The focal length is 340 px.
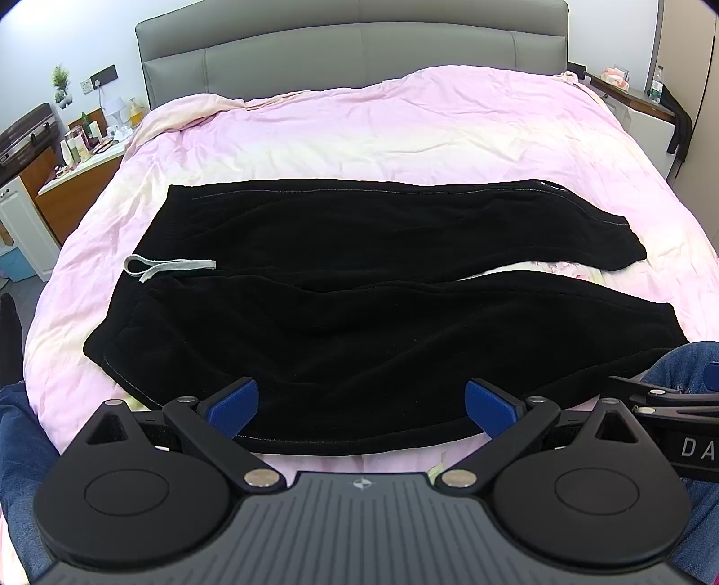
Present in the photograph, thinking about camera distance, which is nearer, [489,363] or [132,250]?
[489,363]

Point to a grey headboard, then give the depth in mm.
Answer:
[351, 49], 1139 mm

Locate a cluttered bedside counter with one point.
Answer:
(85, 139)

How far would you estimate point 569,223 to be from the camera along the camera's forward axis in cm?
55.1

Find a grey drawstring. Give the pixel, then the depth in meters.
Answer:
[166, 266], 0.532 meters

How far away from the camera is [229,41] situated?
1.06m

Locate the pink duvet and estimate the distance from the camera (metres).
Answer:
(382, 134), 0.839 metres

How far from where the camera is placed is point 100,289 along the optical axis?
0.52 m

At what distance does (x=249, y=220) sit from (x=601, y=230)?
68.8 cm

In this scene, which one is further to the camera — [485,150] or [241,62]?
[241,62]

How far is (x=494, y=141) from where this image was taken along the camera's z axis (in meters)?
0.79

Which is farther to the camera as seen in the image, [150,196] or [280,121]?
[280,121]

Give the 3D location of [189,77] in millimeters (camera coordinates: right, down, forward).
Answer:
(-785, -1012, 1113)

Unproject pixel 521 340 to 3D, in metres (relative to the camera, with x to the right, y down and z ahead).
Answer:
(0.206, 0.048, 0.415)

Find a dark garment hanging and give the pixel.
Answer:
(683, 126)

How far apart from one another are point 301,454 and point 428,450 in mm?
140

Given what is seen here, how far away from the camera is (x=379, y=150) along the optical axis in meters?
0.79

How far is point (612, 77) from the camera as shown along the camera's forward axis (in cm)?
110.6

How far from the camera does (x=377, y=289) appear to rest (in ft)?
1.54

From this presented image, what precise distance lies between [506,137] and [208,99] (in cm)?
99.7

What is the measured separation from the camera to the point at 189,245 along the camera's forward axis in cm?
57.5

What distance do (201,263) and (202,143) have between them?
2.006ft
